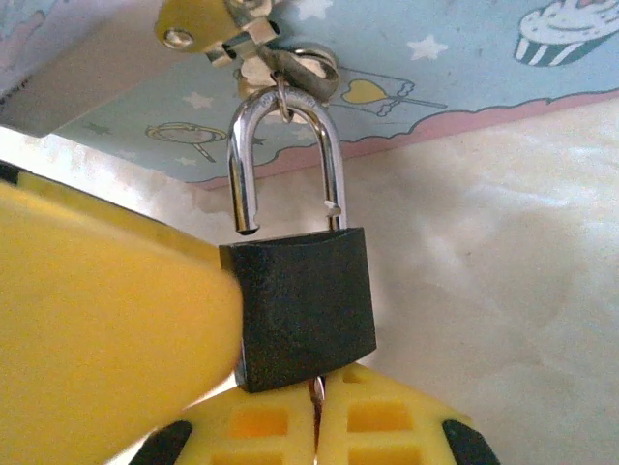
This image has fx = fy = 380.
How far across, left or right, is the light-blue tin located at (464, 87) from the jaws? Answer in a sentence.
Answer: The lateral offset of the light-blue tin located at (464, 87) from the gripper fingertips is 1.3 inches to the right.
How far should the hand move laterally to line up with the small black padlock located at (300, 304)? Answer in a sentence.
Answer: The lateral shift required before the jaws line up with the small black padlock located at (300, 304) is 0.1 inches to the left.
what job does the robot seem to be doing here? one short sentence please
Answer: it seems to be working on a padlock that hangs from a box's latch.
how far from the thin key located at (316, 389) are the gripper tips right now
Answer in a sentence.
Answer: The thin key located at (316, 389) sits 0.7 inches from the gripper's fingertips.
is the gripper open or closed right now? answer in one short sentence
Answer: the gripper looks closed, with its fingers nearly touching.
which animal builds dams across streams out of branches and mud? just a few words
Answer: the beaver
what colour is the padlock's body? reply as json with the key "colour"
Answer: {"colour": "black"}
